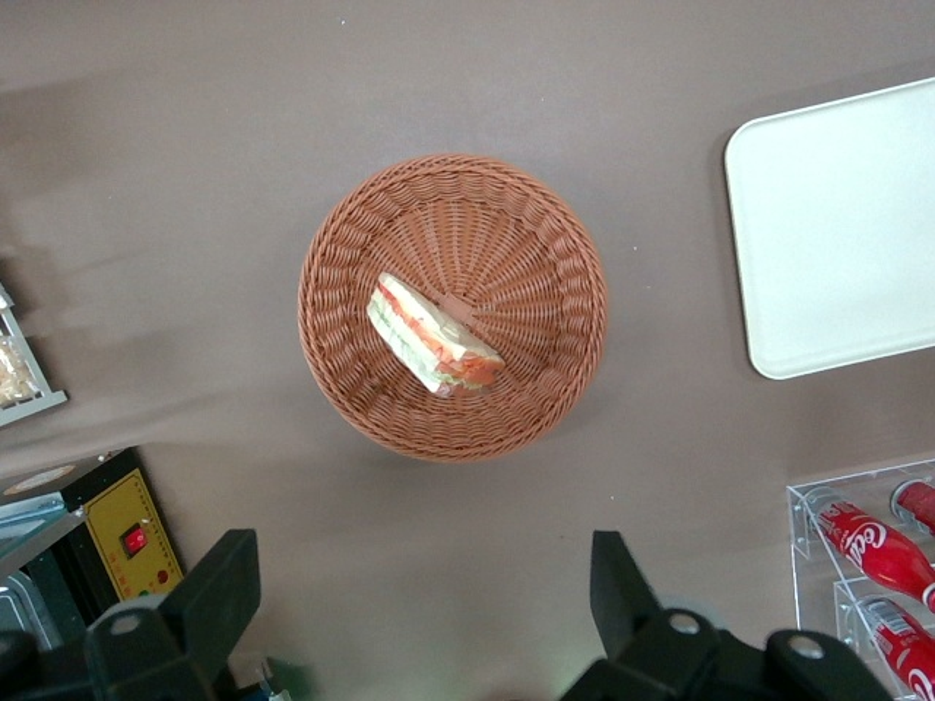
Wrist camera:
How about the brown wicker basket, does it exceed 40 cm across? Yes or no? no
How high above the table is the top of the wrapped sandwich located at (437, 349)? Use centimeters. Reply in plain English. It reaches 13.0 cm.
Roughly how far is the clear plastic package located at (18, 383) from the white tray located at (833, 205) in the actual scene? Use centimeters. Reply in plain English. Straight line: 84.5 cm.
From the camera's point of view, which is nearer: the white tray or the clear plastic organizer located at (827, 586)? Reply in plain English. I'd say the white tray.
